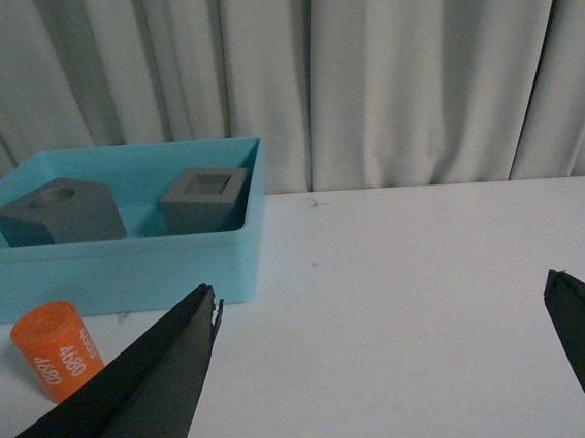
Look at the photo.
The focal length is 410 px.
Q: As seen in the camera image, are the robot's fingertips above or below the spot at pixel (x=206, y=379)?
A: Above.
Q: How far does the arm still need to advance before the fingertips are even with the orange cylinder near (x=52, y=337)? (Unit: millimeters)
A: 144 millimeters.
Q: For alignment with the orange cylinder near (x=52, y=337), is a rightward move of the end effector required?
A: No.
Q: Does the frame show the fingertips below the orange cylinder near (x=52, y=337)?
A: No.
